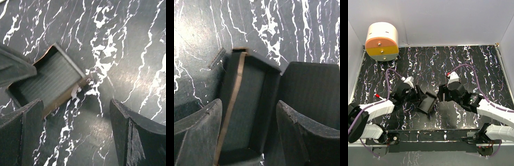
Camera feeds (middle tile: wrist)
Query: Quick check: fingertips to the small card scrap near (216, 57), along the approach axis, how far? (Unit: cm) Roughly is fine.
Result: 5
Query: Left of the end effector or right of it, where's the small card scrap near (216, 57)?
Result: left
